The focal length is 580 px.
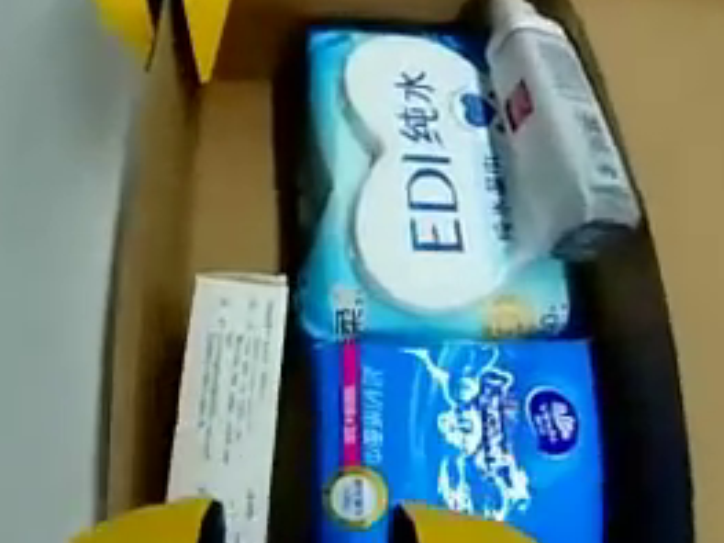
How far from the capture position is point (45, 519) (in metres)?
0.192

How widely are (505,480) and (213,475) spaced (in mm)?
84

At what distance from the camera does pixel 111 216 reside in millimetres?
244

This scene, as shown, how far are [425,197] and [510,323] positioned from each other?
51 millimetres

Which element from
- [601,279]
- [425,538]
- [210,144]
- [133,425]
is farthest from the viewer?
[210,144]

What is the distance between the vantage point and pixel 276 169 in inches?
10.07

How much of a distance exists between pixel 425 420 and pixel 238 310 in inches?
2.49

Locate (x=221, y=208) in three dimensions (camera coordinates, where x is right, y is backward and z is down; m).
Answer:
(-0.061, -0.245, -0.027)

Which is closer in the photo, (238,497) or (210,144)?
(238,497)

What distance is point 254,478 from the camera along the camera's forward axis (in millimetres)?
147

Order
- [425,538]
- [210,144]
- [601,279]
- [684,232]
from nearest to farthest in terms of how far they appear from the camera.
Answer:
[425,538] → [684,232] → [601,279] → [210,144]

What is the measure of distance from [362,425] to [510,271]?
7.0cm

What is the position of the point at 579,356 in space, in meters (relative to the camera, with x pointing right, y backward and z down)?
(0.072, -0.181, 0.028)

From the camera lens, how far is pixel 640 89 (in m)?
0.183

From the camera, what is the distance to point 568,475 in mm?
163

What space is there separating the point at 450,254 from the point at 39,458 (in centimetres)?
17.8

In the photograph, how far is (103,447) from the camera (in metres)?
0.207

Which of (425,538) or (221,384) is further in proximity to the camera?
(221,384)

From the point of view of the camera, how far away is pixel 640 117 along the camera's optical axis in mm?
178

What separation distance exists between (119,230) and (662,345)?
219mm

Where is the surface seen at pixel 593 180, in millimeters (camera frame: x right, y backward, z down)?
(70, -162, -26)

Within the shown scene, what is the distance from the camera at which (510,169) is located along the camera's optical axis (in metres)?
0.197

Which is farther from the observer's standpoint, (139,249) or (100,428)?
(100,428)
